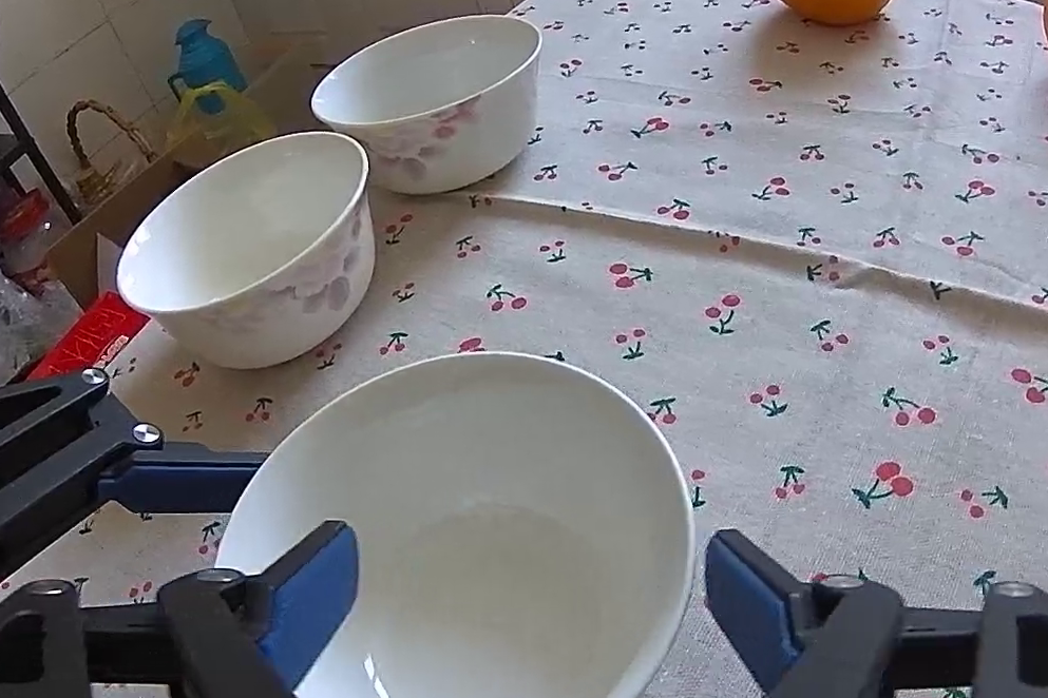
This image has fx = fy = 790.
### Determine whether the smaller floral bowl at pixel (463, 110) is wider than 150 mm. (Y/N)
N.

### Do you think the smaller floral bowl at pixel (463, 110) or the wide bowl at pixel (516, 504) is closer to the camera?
wide bowl

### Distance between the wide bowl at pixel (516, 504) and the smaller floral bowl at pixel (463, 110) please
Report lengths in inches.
7.3

